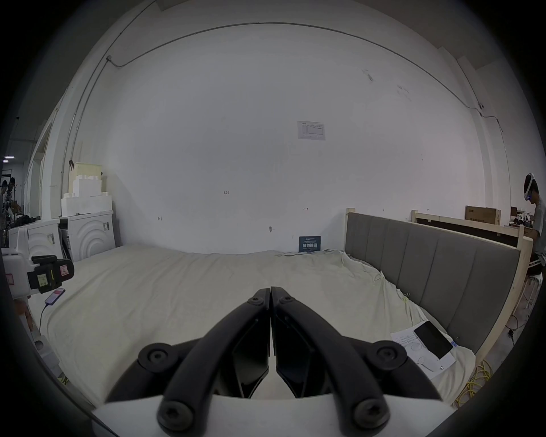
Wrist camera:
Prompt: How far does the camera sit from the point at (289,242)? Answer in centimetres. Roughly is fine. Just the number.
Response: 126

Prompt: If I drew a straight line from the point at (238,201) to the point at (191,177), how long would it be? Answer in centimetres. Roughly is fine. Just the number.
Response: 45

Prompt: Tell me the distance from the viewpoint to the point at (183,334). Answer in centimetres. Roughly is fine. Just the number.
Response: 36

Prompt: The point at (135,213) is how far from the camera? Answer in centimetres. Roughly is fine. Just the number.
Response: 120

